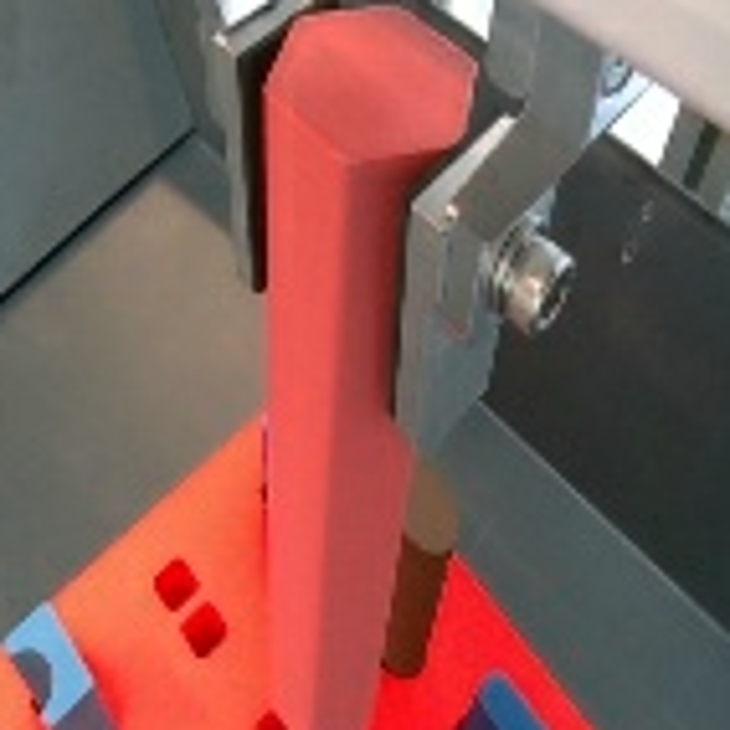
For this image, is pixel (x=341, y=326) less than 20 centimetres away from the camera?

Yep

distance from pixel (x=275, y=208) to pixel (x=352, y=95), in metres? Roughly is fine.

About 0.02 metres

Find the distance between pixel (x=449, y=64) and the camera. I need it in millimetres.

About 135 millimetres

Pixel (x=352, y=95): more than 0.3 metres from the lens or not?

Nope

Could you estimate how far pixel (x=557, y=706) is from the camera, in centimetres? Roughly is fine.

About 38 centimetres

